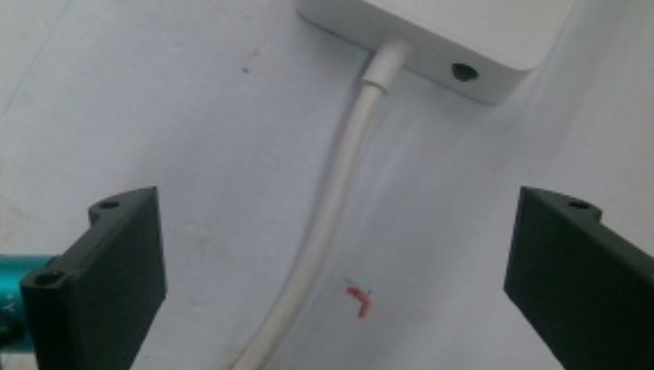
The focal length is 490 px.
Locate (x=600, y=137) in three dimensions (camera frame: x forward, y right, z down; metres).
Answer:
(0.180, 0.096, -0.016)

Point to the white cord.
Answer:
(328,237)

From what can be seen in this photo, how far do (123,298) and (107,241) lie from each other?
12mm

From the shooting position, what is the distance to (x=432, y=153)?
179 millimetres

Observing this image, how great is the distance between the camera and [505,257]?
172 millimetres

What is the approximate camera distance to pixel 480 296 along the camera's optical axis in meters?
0.17

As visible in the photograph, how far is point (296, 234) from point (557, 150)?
9.6cm

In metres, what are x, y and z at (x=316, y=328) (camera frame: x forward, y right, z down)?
(0.167, -0.004, 0.049)

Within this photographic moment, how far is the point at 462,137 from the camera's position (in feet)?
0.59

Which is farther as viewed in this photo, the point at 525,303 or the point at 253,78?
the point at 253,78

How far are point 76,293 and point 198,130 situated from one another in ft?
0.39

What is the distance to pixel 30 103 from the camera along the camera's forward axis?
0.598 ft

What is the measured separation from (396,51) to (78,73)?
0.390 ft

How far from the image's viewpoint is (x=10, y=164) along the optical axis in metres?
0.18

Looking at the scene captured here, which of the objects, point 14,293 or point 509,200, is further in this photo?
point 509,200

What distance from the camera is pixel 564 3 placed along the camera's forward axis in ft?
0.52

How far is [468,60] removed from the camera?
0.16 m

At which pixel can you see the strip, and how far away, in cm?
[448,3], 15.8 cm

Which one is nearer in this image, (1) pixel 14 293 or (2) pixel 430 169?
(1) pixel 14 293
